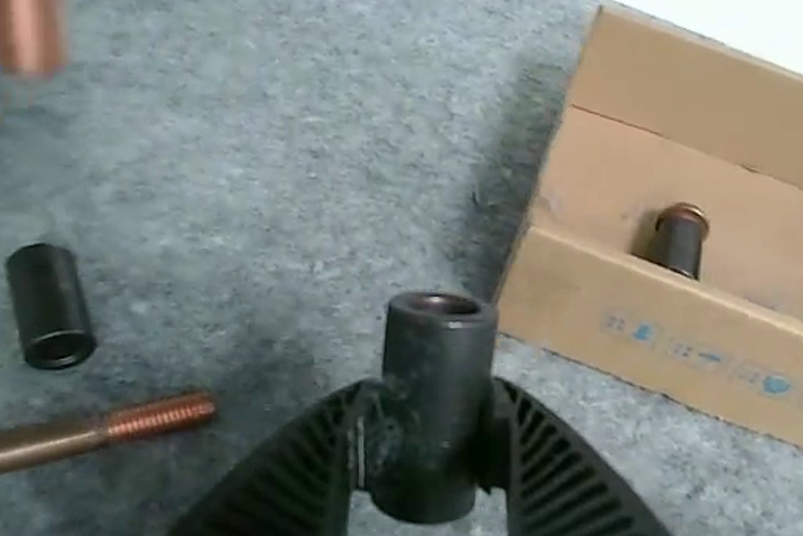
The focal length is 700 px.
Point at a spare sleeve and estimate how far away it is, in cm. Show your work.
Pixel: (48, 305)
Edge pixels: (34, 245), (64, 369)
Span in the image = √((64 - 34)² + (369 - 245)²) = 128 px
True span ≈ 3.8 cm
Depth = focal length · true span / span in the image = 700 · 3.8 / 128 = 20.8 cm
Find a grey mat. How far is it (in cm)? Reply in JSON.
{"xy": [263, 125], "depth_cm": 27.8}
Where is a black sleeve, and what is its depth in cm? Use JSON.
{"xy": [435, 342], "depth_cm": 11.1}
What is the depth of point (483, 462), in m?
0.119
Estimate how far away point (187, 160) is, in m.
0.255
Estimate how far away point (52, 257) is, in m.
0.203
